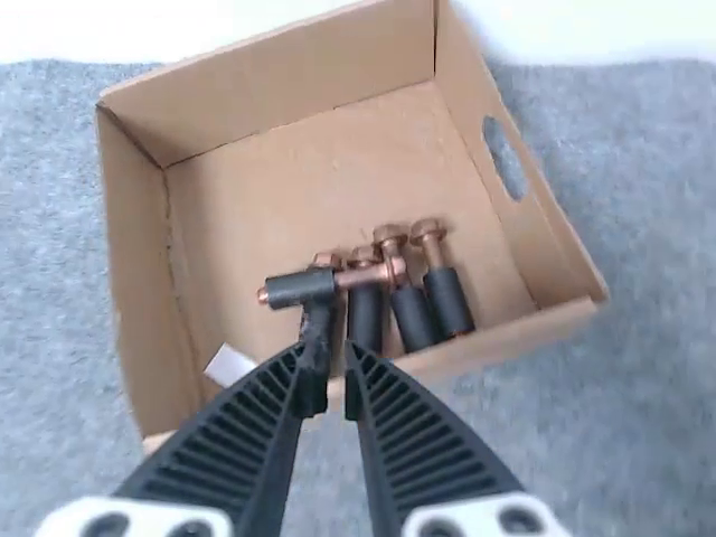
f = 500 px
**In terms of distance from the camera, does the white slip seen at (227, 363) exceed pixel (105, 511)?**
Yes

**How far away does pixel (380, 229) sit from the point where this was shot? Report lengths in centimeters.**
27.2

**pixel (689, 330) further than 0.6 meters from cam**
No

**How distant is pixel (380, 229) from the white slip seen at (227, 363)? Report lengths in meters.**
0.109

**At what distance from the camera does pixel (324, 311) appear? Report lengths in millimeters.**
260

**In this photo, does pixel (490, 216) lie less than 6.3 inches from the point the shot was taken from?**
No

